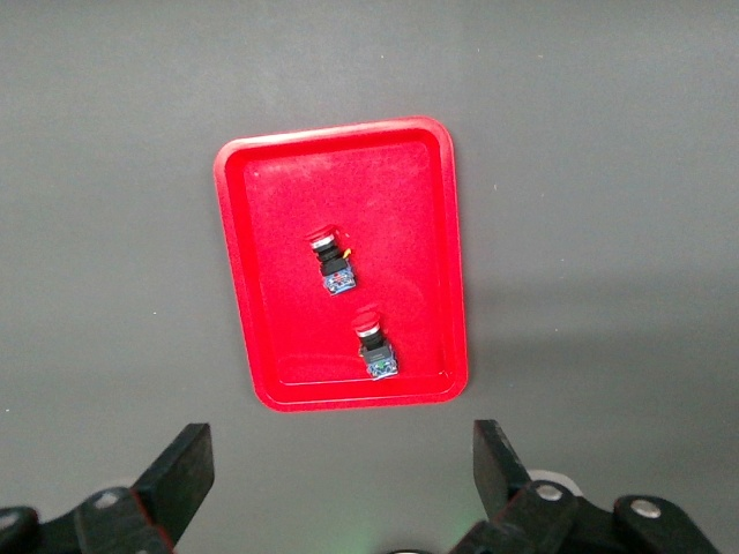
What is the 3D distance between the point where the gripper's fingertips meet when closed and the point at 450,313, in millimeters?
375

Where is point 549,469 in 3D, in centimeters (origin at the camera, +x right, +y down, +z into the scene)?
(23.1, 24.6, 58.5)

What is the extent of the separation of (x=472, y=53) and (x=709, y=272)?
366 mm

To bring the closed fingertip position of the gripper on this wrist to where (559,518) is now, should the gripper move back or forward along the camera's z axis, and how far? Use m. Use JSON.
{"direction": "back", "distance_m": 0.069}

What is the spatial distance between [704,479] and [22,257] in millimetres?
920

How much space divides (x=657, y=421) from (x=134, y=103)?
74.0 centimetres

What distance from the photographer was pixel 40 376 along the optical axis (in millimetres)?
606

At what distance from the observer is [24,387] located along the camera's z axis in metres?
0.612

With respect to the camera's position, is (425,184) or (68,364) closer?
(425,184)

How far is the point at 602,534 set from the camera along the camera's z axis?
9.8 centimetres

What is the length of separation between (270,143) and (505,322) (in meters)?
0.343

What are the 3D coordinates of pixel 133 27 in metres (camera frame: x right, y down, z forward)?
(-0.265, -0.282, 0.491)

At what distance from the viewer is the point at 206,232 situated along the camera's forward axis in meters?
0.541

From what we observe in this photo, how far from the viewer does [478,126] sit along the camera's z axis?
490 millimetres

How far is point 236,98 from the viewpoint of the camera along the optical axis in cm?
50.1

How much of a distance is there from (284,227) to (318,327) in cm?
12.9

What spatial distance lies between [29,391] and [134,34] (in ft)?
1.612

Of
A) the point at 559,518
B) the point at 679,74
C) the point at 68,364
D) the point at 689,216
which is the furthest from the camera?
the point at 68,364

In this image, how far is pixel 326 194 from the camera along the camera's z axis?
51.9 centimetres

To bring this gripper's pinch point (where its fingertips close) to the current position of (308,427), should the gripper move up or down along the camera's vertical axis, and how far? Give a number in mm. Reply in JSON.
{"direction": "down", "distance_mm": 132}

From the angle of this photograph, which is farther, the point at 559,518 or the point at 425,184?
the point at 425,184

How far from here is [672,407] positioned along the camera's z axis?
0.552 metres

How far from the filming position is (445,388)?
54.6 cm

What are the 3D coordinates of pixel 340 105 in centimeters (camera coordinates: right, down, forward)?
(-3.7, -19.5, 49.5)

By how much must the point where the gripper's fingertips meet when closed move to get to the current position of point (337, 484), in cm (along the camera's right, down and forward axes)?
(-3.8, 21.6, 44.9)

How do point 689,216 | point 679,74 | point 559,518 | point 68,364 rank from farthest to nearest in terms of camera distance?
1. point 68,364
2. point 689,216
3. point 679,74
4. point 559,518

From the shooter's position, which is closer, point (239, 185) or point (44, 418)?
point (239, 185)
